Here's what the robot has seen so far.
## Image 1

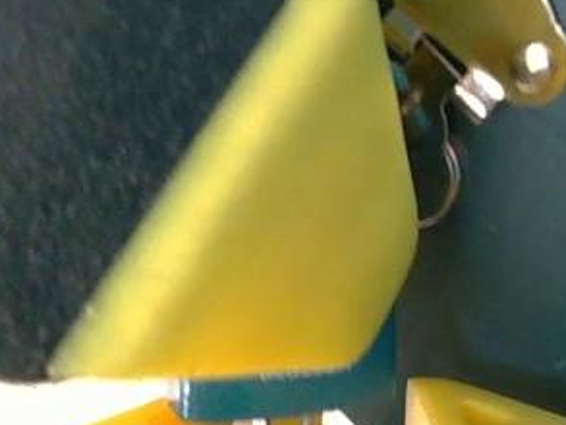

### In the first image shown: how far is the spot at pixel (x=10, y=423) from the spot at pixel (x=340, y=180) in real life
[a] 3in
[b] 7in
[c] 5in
b

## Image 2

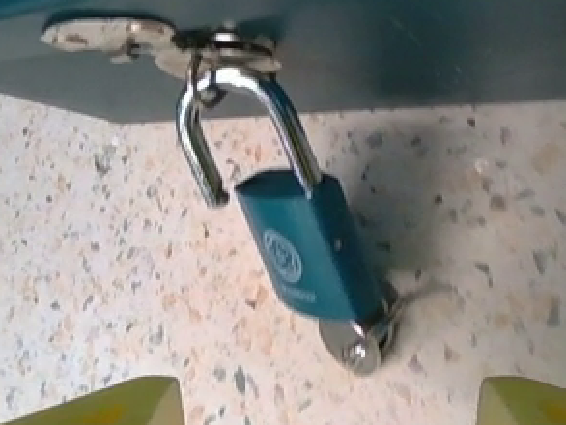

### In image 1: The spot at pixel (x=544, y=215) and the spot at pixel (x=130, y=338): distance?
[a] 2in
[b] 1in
a

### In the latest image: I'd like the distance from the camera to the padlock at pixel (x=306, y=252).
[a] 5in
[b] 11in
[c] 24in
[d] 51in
a

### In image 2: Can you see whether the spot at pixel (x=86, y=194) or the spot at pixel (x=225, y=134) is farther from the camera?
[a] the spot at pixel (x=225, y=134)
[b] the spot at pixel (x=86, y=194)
b

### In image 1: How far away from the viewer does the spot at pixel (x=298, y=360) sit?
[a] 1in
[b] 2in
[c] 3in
c

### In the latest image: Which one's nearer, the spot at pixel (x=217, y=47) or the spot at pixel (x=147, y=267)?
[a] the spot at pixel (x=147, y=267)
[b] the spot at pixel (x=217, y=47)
b

